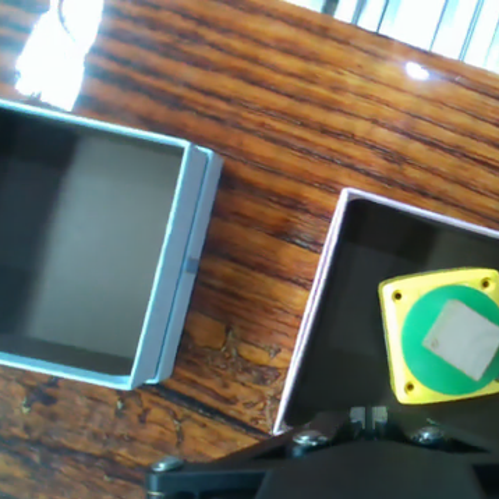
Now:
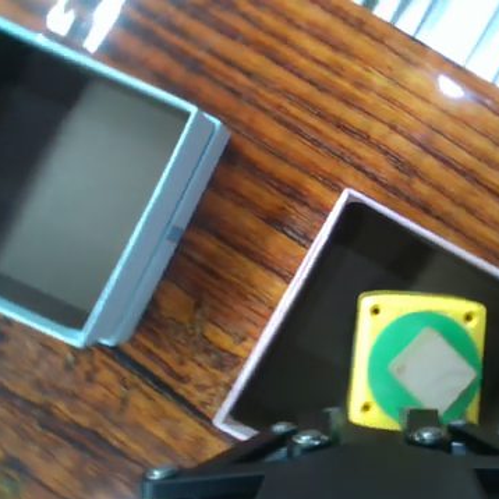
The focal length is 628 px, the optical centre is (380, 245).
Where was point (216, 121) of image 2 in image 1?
[208, 151]
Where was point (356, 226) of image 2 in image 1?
[359, 222]
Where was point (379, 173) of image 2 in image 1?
[371, 167]
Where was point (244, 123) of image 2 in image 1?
[234, 147]
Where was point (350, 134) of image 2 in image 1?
[335, 136]
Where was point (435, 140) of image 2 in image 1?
[417, 125]
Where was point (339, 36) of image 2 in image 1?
[306, 47]
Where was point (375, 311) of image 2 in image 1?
[397, 296]
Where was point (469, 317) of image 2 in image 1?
[485, 283]
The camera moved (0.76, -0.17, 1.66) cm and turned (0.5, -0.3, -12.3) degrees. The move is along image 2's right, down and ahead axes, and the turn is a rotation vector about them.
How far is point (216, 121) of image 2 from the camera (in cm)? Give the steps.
In image 1: (208, 151)
Lens distortion: small
Corrected for the turn = (208, 151) rotated by (-0.5, 0.3, 12.3) degrees = (235, 123)
Parallax in x = 235 - 216 = 19 px
Pixels from centre = 235 - 380 = -145 px
Depth = (focal length * move right - pixels from centre * move ahead) / parallax = (628 * 0.76 - (-145) * 1.66) / 19 = (477.28 - (-240.7)) / 19 = 717.98 / 19 = 37.8 cm
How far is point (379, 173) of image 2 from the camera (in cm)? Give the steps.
In image 1: (371, 167)
Lens distortion: small
Corrected for the turn = (371, 167) rotated by (-0.5, 0.3, 12.3) degrees = (390, 173)
Parallax in x = 390 - 379 = 11 px
Pixels from centre = 390 - 380 = 10 px
Depth = (focal length * move right - pixels from centre * move ahead) / parallax = (628 * 0.76 - 10 * 1.66) / 11 = (477.28 - 16.6) / 11 = 460.68 / 11 = 41.9 cm
